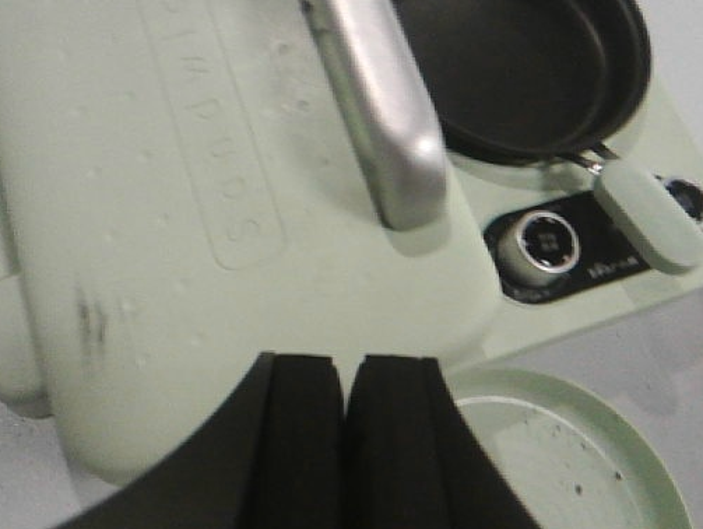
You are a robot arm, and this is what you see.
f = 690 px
Prompt: Is the spot at 115,333 farther from the camera than the spot at 3,455?
a) Yes b) No
Response: b

Prompt: How far away from the viewer does the spot at 679,263 sit?
a) 16.9 inches b) 33.4 inches c) 23.8 inches d) 12.0 inches
Response: d

Prompt: Would you say the spot at 650,377 sits under 7.3 inches away from the camera?
a) No b) Yes
Response: a

Prompt: How far does the camera sit from the spot at 464,231?
a) 5.8 inches b) 10.1 inches
Response: b

Prompt: Would you say the spot at 396,86 lies more than 4 inches from where the camera is?
a) Yes b) No
Response: a

